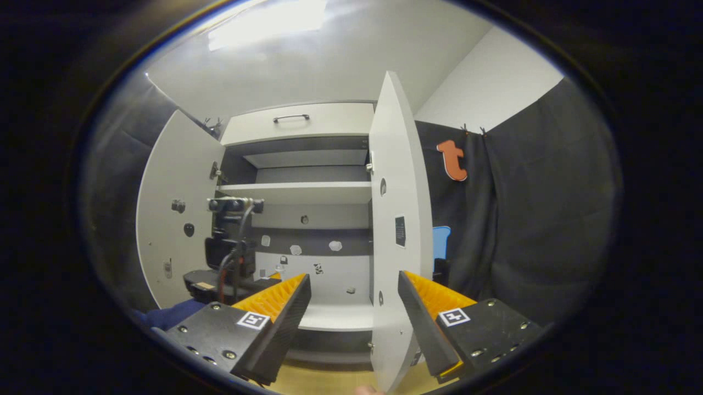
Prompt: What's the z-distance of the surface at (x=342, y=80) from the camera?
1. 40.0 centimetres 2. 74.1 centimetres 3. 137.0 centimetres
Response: 3

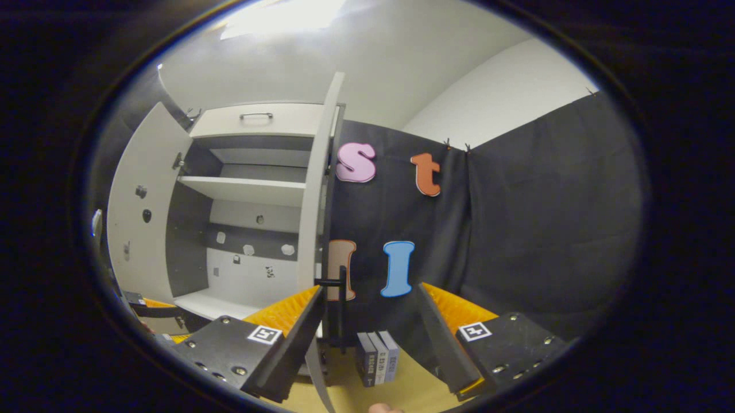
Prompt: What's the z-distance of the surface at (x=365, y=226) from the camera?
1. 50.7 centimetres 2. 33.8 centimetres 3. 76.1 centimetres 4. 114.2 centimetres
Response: 3

